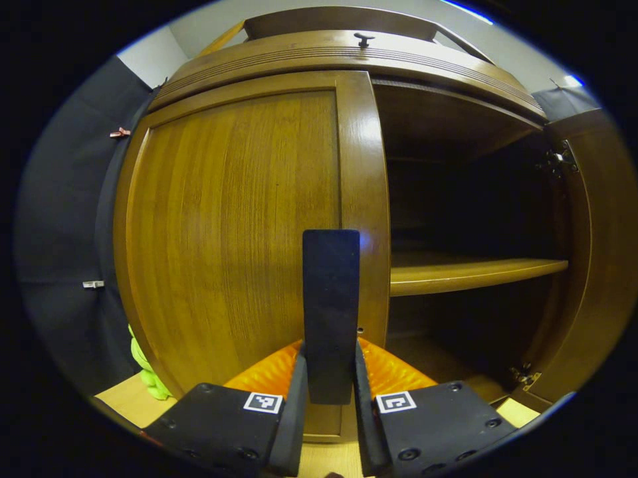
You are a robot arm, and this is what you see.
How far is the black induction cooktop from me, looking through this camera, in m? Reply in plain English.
I'd need a view that shows the black induction cooktop, and this one doesn't.

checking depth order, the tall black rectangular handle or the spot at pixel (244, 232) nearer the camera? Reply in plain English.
When the tall black rectangular handle and the spot at pixel (244, 232) are compared by distance to the camera, the closer is the tall black rectangular handle.

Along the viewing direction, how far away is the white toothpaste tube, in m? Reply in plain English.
I can't tell, because I don't see any white toothpaste tube.

